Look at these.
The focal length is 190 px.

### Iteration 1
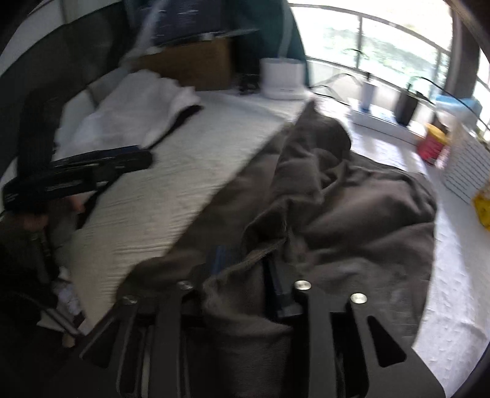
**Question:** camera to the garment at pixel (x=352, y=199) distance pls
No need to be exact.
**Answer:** 17cm.

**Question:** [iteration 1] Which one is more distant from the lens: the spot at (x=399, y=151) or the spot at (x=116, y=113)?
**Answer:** The spot at (x=116, y=113).


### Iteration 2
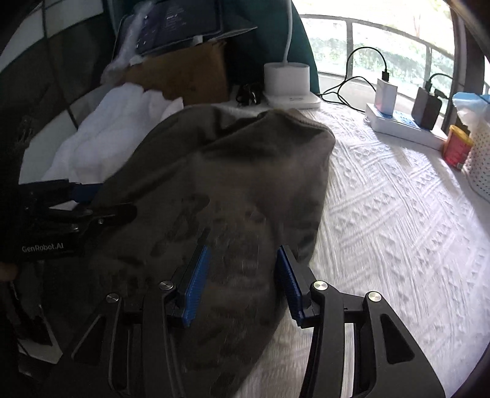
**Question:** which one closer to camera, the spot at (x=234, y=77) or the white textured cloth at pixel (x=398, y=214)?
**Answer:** The white textured cloth at pixel (x=398, y=214).

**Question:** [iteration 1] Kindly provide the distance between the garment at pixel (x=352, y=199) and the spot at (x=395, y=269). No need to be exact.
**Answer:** 9cm.

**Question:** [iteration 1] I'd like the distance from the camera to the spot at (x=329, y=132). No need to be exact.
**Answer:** 20cm.

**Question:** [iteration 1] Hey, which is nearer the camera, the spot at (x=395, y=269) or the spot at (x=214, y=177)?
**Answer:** The spot at (x=395, y=269).

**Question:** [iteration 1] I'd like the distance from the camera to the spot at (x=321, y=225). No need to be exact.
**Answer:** 16cm.

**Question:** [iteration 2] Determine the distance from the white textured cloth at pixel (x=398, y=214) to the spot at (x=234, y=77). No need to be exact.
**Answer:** 41cm.

